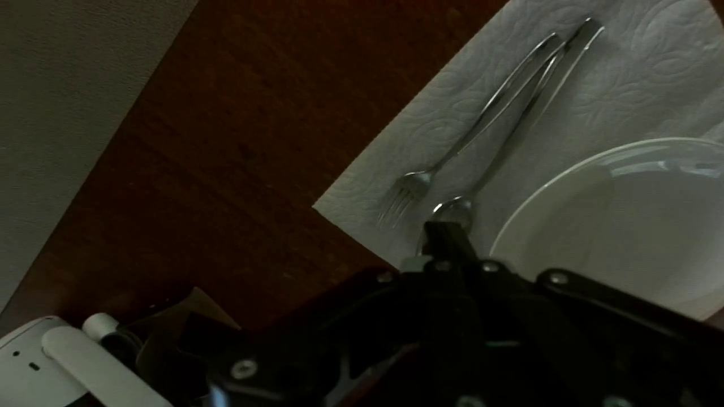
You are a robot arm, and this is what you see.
<question>From the camera's viewpoint, is the surface at (501, 240) closer in than the surface at (615, 313)? Return a boolean.</question>
<answer>false</answer>
<question>So how far away from us is the spoon in this picture (inches)? Digits only. Don't guess: give 'null' if it isn't shown.</question>
<answer>12.8</answer>
<question>Where in the image can you see the fork? Don't guess: give 'null' if it isn't shown.</question>
<answer>(414, 182)</answer>
<question>Tell me the distance from the viewpoint to the surface at (247, 307). (Unit: inches) Digits only.</question>
<answer>15.3</answer>
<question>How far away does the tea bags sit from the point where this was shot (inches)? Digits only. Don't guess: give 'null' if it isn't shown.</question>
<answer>null</answer>
